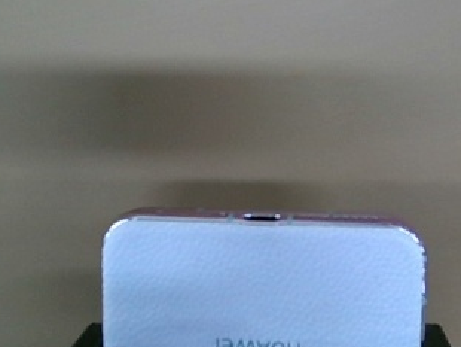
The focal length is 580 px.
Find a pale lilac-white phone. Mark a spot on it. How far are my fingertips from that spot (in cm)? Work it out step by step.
Where the fingertips would meet: at (264, 343), depth: about 16.4 cm
Pale lilac-white phone: at (263, 331), depth: about 12.6 cm
Forward = object depth - fingertip depth = 12.6 - 16.4 = -3.8 cm
Right of the fingertips: about 0.2 cm
Down from the fingertips: about -1.7 cm
Straight-line distance = sqrt(forward^2 + right^2 + down^2) = sqrt((-3.8)^2 + 0.2^2 + (-1.7)^2) = 4.2 cm
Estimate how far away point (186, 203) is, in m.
0.205
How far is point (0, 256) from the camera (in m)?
0.201
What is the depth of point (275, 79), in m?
0.199
